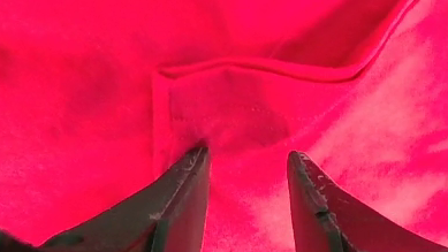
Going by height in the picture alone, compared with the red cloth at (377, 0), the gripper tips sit lower.
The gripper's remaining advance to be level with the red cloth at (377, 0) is 1.8 in.
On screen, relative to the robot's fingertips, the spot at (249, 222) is lower.
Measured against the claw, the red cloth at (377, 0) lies right.
